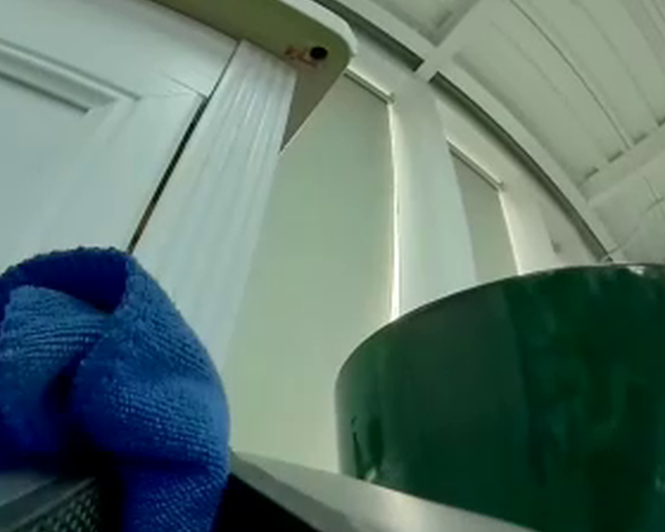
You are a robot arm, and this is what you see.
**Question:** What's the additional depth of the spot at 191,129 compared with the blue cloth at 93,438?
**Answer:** 127 millimetres

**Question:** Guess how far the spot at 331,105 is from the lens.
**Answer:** 1797 millimetres

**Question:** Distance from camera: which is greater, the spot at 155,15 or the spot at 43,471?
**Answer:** the spot at 155,15

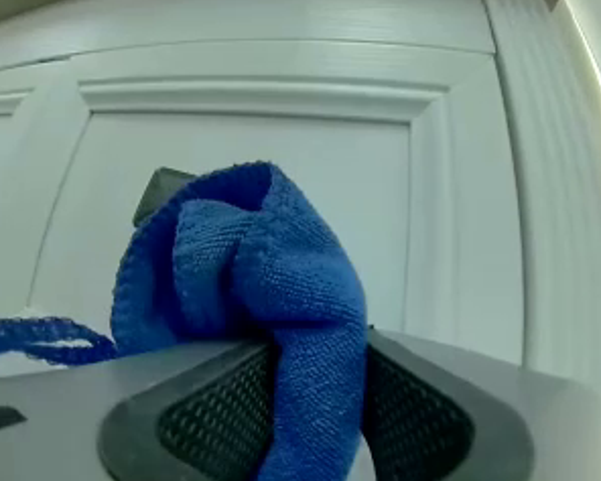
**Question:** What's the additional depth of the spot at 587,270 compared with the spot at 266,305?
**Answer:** 33 millimetres

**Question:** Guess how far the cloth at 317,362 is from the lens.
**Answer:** 72 millimetres

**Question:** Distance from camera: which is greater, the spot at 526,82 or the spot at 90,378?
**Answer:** the spot at 526,82

